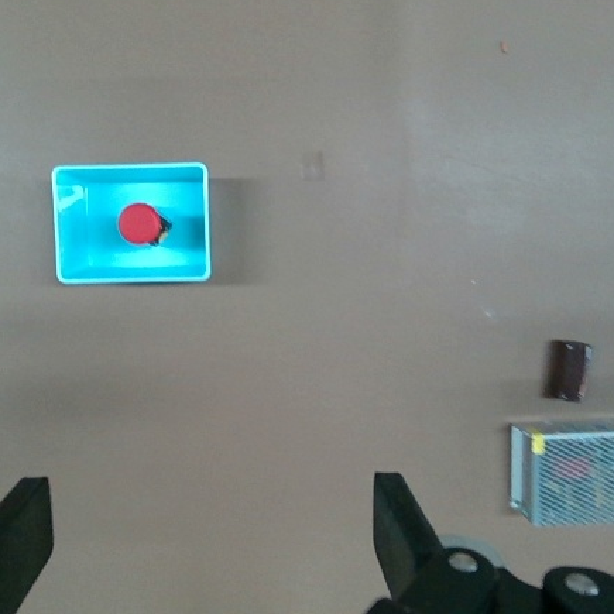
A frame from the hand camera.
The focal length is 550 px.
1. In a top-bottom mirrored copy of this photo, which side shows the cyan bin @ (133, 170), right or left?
left
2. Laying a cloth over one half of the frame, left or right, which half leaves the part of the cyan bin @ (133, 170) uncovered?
right
